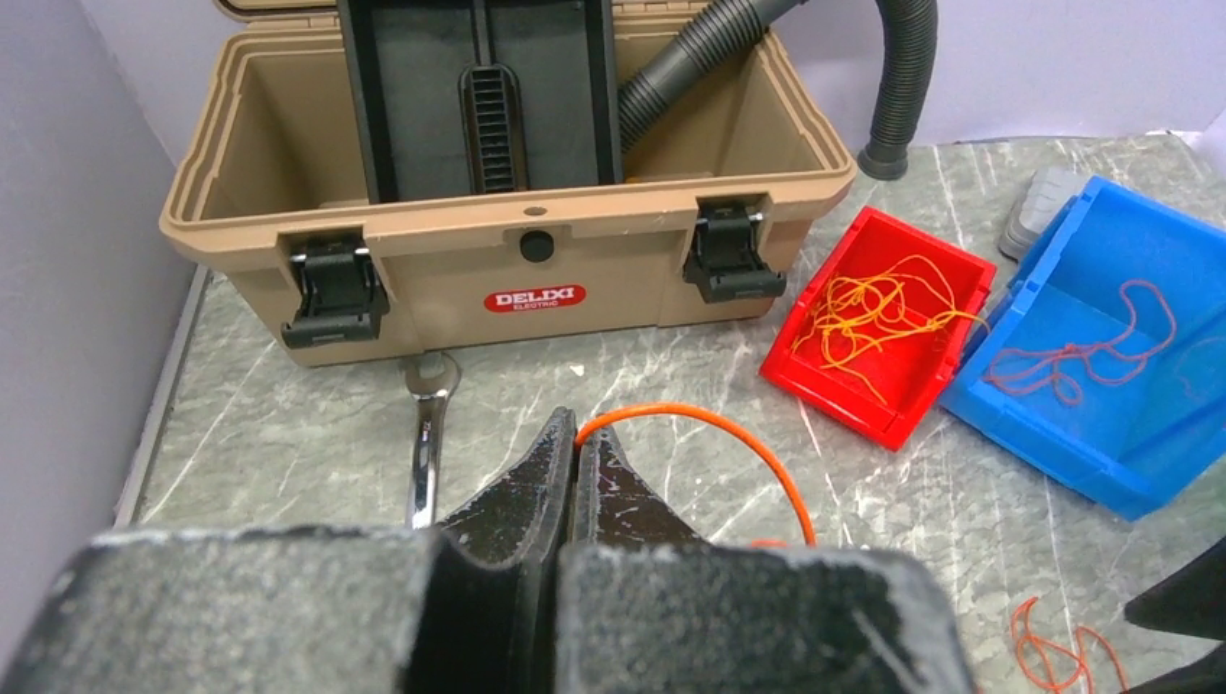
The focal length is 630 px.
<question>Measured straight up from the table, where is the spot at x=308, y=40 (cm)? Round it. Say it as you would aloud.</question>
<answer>Seventeen centimetres.</answer>
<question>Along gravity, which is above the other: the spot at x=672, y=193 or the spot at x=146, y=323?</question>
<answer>The spot at x=672, y=193.</answer>
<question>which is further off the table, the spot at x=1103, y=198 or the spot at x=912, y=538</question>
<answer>The spot at x=1103, y=198.</answer>
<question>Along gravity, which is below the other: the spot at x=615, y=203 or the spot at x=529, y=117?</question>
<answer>The spot at x=529, y=117.</answer>
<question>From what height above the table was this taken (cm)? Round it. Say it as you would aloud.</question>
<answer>Forty-four centimetres.</answer>
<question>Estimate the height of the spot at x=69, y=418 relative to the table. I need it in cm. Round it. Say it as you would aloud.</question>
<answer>Four centimetres.</answer>
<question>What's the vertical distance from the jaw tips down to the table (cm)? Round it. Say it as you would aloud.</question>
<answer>Thirty-one centimetres.</answer>
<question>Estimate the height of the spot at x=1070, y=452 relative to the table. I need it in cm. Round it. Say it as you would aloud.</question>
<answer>Five centimetres.</answer>
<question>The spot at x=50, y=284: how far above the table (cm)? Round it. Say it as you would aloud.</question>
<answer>Ten centimetres.</answer>
